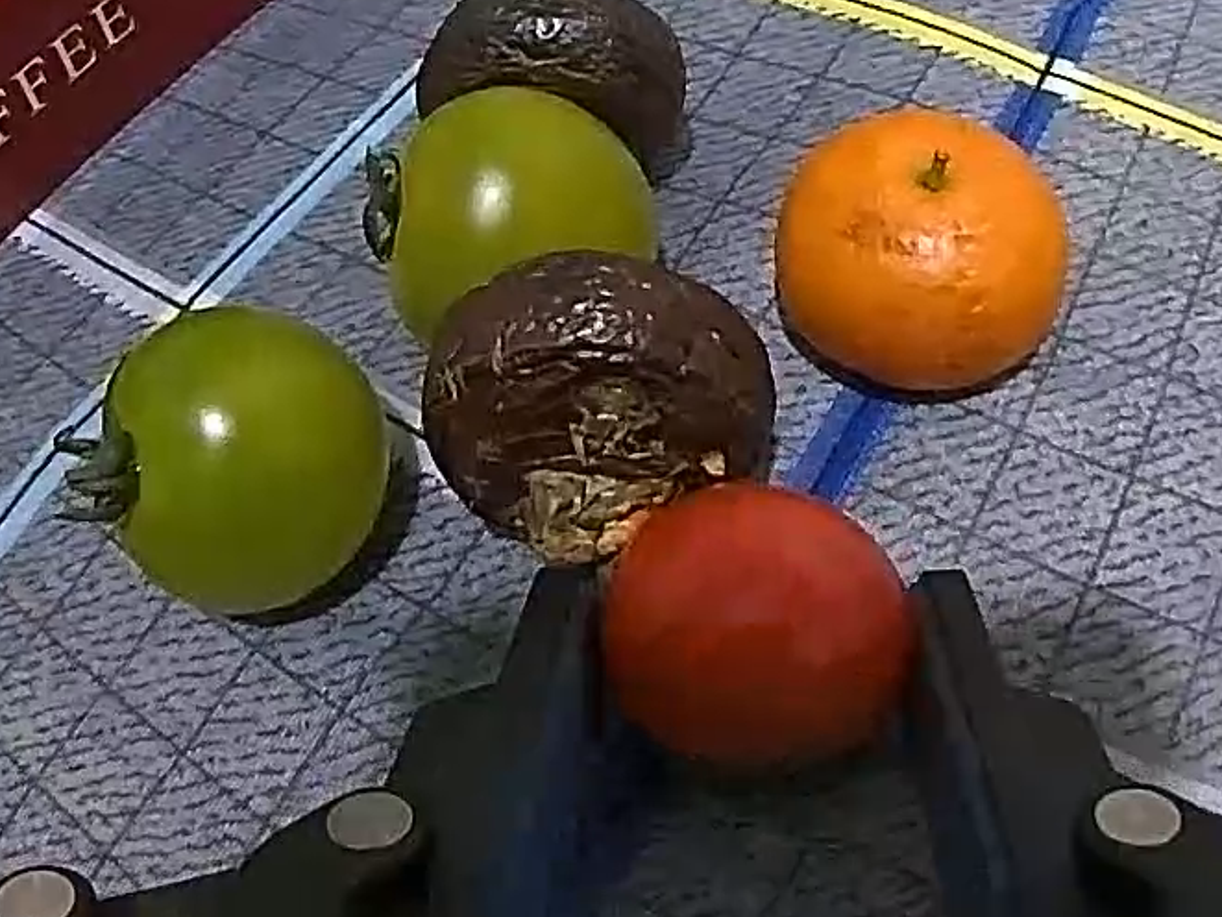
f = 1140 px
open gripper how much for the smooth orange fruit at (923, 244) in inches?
I'd put it at 1.4 in.
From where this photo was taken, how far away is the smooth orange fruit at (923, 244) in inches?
Approximately 5.2 in.
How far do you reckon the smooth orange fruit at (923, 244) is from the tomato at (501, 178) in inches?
It comes to 2.0 in.
